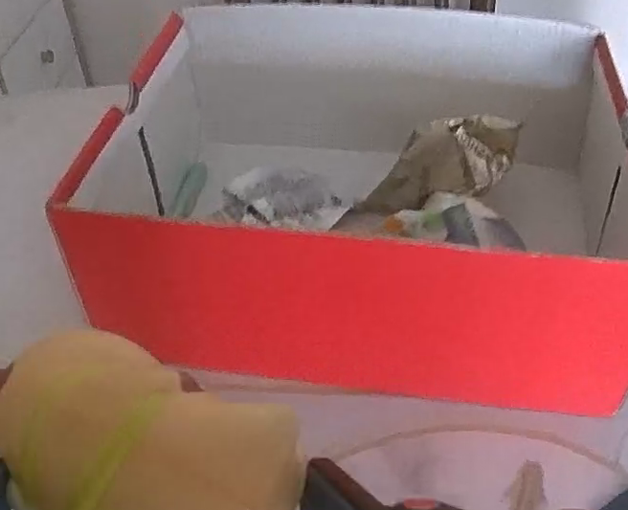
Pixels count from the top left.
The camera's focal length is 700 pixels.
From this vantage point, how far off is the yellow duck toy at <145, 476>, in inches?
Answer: 4.3
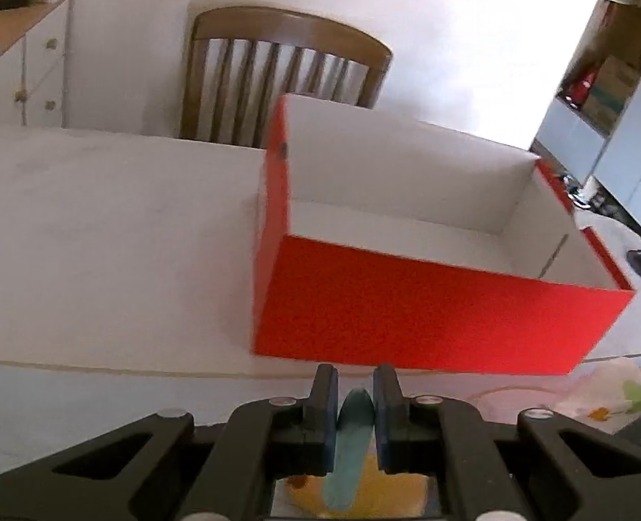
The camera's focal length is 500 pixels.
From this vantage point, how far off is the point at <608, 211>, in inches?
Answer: 103.3
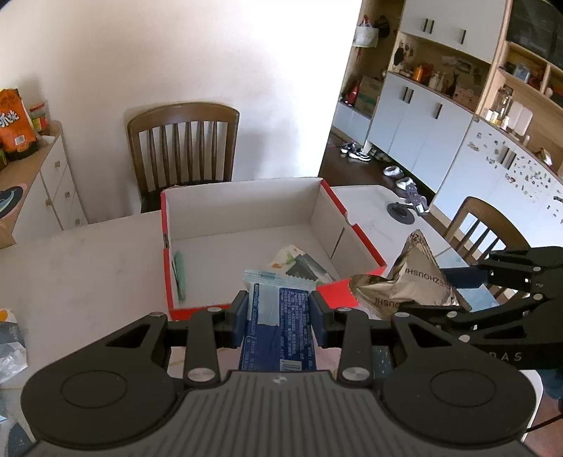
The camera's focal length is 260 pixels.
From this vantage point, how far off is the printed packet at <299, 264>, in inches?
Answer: 15.7
